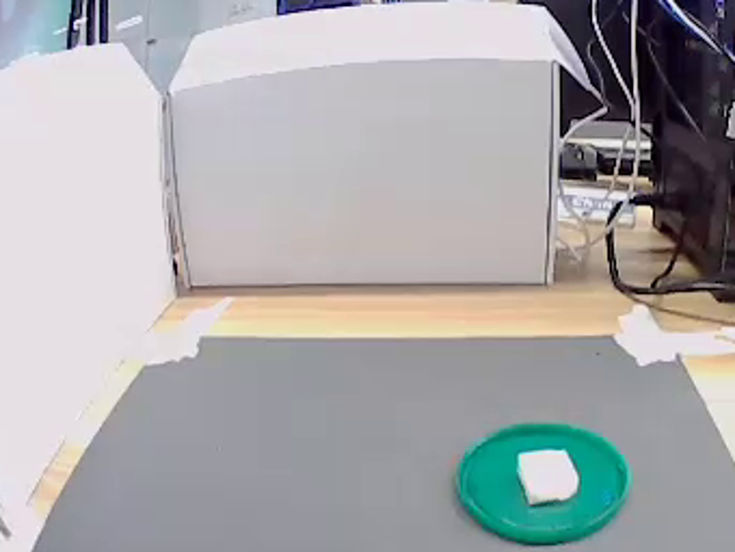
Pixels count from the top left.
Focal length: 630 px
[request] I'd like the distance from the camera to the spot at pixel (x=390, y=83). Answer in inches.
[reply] Approximately 18.0 in
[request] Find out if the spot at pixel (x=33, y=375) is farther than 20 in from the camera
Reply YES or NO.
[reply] NO
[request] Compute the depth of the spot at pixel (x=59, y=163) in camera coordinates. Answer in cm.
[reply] Approximately 35.0 cm
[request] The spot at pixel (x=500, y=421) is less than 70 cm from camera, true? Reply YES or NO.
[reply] YES
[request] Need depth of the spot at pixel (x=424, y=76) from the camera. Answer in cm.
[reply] Approximately 45.1 cm
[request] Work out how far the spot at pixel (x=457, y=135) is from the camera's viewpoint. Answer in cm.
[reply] Approximately 46.6 cm
